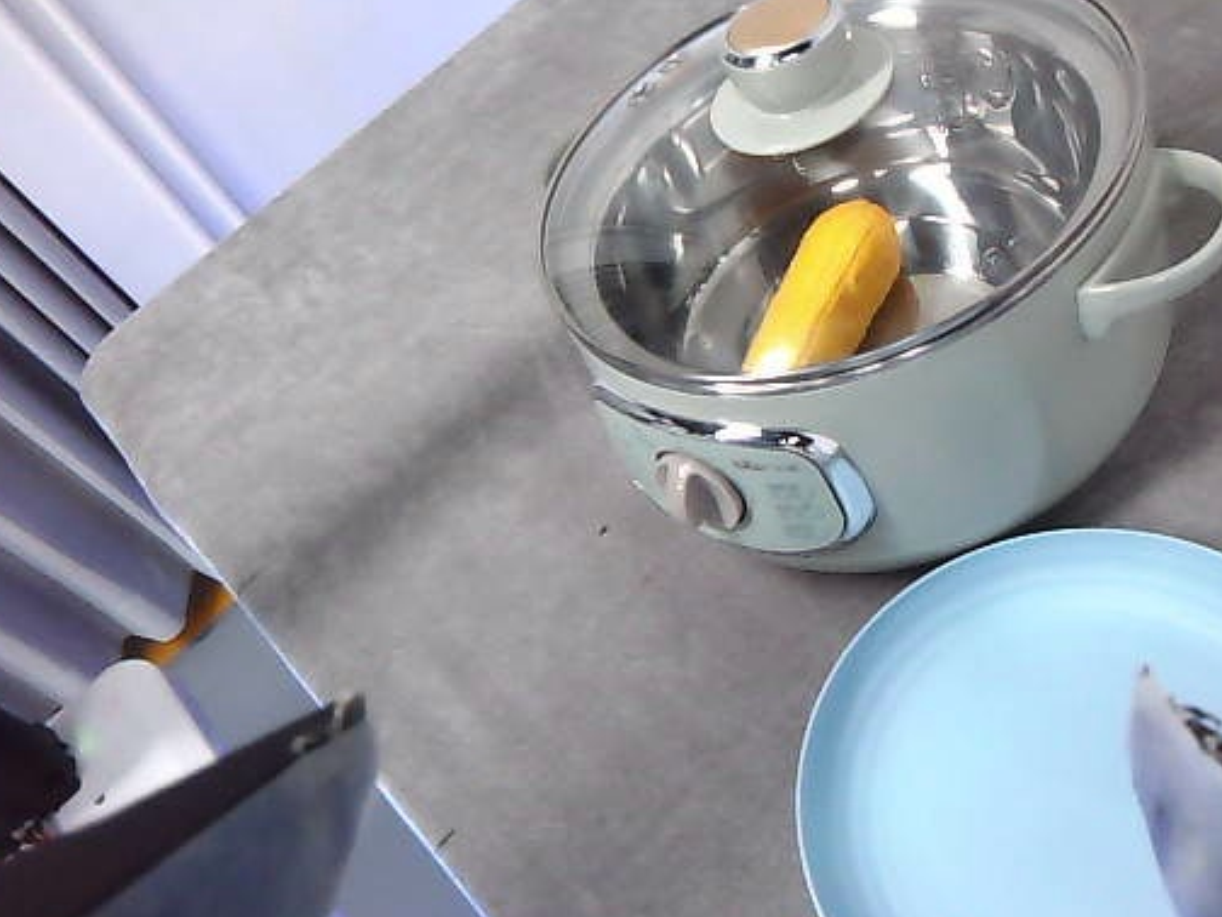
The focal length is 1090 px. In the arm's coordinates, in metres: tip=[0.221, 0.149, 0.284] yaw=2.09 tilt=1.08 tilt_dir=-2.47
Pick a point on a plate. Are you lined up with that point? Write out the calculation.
Plate: pixel (1106, 809)
Spot straight below the gripper: below the image
Gap right in the image: about 0.053 m
Gap up in the image: about 0.100 m
Image right, in the arm's axes = (cos(yaw), sin(yaw)) = (cos(2.09), sin(2.09)) = (-0.496, 0.868)
Image up, in the arm's axes = (-sin(yaw), cos(yaw)) = (-0.868, -0.496)
Move = gap right * image right + gap up * image up = 0.053 * (-0.496, 0.868) + 0.100 * (-0.868, -0.496) = (-0.113, -0.004) m
Goal = tip + move = (0.221, 0.149) + (-0.113, -0.004) = (0.108, 0.145) m
Length of the move = sqrt((-0.113)^2 + (-0.004)^2) = 0.113 m
Lined up (within 0.02 m)? 0.113 >= 0.02, so no
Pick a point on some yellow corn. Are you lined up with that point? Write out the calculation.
Yellow corn: pixel (825, 287)
Spot straight below the gripper: below the image
Gap right in the image: about -0.022 m
Gap up in the image: about 0.305 m
Image right, in the arm's axes = (cos(yaw), sin(yaw)) = (cos(2.09), sin(2.09)) = (-0.496, 0.868)
Image up, in the arm's axes = (-sin(yaw), cos(yaw)) = (-0.868, -0.496)
Move = gap right * image right + gap up * image up = -0.022 * (-0.496, 0.868) + 0.305 * (-0.868, -0.496) = (-0.254, -0.170) m
Goal = tip + move = (0.221, 0.149) + (-0.254, -0.170) = (-0.033, -0.021) m
Length of the move = sqrt((-0.254)^2 + (-0.170)^2) = 0.306 m
Lined up (within 0.02 m)? 0.306 >= 0.02, so no
